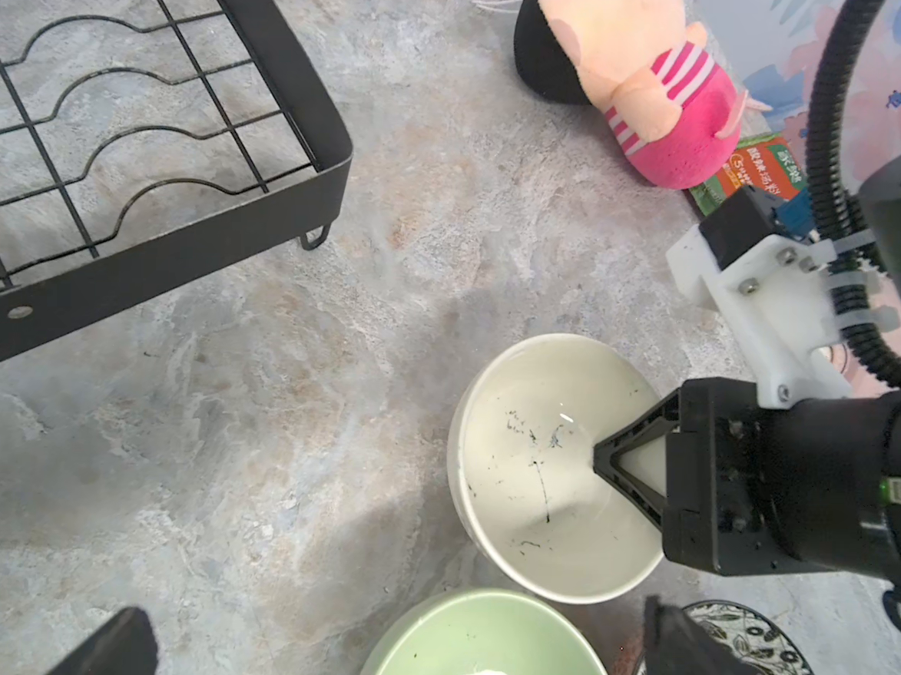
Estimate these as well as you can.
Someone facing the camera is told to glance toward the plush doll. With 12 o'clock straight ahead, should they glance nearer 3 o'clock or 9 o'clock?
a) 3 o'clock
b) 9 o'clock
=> b
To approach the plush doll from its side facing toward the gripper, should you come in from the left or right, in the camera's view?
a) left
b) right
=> a
